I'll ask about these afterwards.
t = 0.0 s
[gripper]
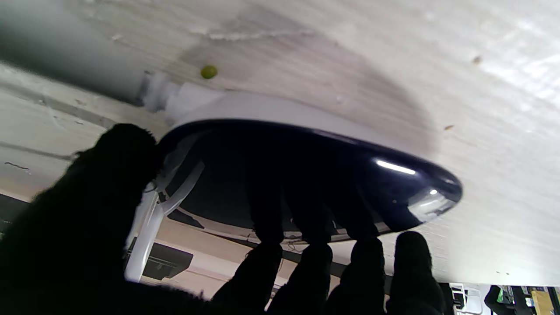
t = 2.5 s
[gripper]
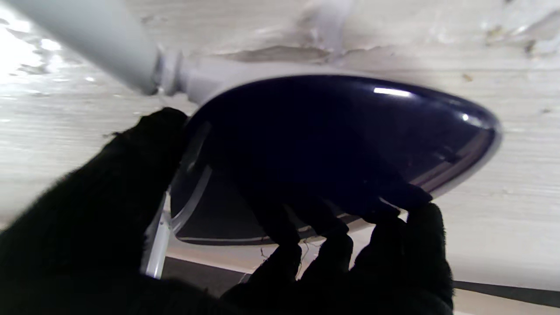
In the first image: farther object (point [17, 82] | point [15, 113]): point [15, 113]
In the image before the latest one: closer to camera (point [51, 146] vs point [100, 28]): point [100, 28]
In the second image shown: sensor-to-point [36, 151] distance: 169 millimetres
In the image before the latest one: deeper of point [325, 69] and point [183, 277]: point [183, 277]
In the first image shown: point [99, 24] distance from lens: 68 millimetres
